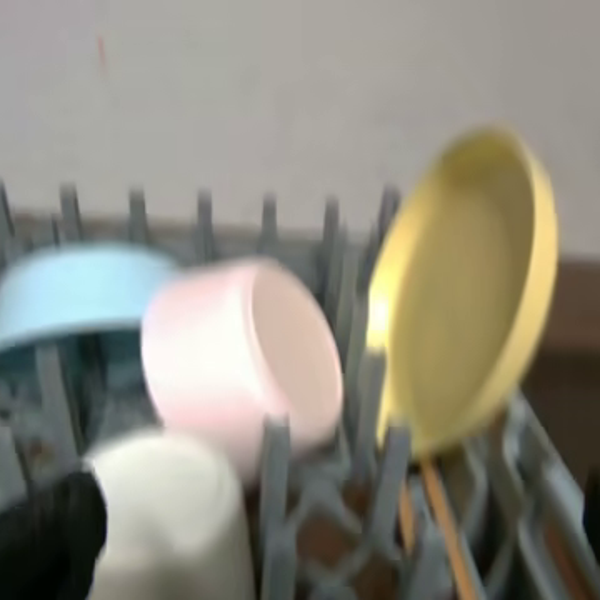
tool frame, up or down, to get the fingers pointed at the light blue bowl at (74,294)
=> Down.
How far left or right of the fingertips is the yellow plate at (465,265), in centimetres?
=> 7.6 cm right.
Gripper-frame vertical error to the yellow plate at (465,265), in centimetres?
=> 5.1 cm down.
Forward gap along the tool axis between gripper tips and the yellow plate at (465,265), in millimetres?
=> 228 mm.
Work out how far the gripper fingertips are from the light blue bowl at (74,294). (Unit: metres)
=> 0.201 m.
